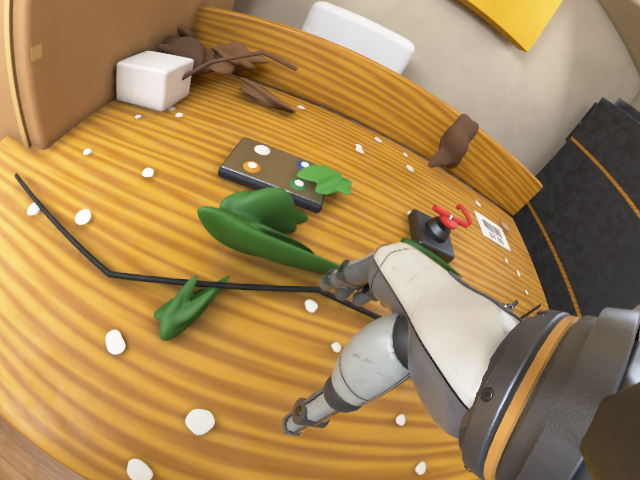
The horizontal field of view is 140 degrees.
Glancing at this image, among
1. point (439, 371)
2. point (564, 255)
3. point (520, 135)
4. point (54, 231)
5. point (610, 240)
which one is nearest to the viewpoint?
point (439, 371)

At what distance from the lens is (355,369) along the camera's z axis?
95 millimetres

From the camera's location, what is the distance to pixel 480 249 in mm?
733

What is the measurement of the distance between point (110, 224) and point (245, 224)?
243 millimetres

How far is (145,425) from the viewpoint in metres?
0.205

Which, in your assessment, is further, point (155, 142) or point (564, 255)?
point (564, 255)

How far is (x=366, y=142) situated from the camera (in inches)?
32.85

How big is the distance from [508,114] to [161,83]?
1.861 m

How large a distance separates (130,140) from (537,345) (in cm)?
66.7

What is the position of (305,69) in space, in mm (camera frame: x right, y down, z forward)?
(-51, -596, 783)

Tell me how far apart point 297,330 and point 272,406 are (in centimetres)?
11.8

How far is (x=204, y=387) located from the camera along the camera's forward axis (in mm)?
267

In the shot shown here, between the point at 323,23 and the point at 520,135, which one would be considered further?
the point at 520,135

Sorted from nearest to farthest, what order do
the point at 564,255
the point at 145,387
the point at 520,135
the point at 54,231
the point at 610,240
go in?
the point at 145,387, the point at 54,231, the point at 610,240, the point at 564,255, the point at 520,135

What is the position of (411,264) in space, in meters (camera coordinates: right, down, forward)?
(0.040, 0.011, 0.111)

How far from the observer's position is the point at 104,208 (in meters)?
0.339

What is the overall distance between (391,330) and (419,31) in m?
1.606

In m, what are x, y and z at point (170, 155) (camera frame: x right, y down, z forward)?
(-0.312, -0.176, 0.467)

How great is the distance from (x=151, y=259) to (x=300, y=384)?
0.280m

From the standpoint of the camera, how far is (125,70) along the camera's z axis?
43.6 cm

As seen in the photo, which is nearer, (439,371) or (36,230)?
(439,371)

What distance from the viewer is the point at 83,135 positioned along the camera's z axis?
1.300 feet

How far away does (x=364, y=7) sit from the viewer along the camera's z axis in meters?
1.000
